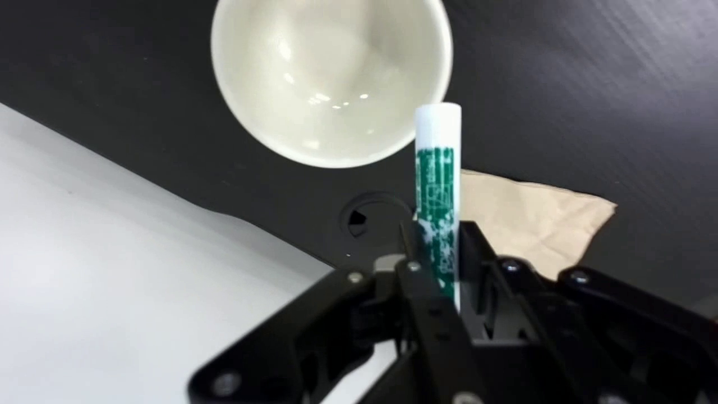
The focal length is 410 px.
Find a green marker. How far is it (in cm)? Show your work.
Pixel: (437, 116)
Opposite edges: (417, 205), (459, 205)
Span in the image = 459 - 417 = 42 px
True span ~ 1.7 cm
Depth = focal length * true span / span in the image = 410 * 1.7 / 42 = 16.6 cm
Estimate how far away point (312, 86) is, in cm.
28.8
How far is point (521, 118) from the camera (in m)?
0.315
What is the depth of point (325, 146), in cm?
27.3
